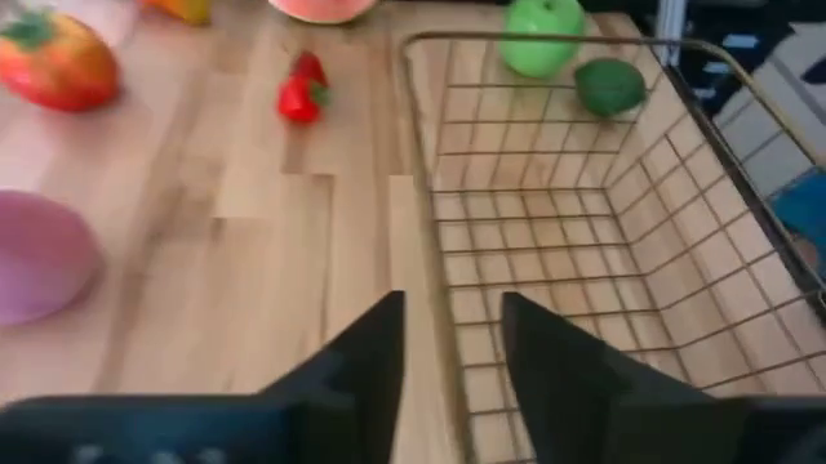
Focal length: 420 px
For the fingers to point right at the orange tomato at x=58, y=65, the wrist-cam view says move up.
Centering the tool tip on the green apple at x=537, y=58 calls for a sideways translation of 4 in to the right.
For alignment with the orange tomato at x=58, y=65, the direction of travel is left.
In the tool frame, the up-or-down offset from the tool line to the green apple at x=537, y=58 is 3 in up.
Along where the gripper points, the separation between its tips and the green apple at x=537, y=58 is 13 in.
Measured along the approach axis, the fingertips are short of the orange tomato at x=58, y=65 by 10 in.
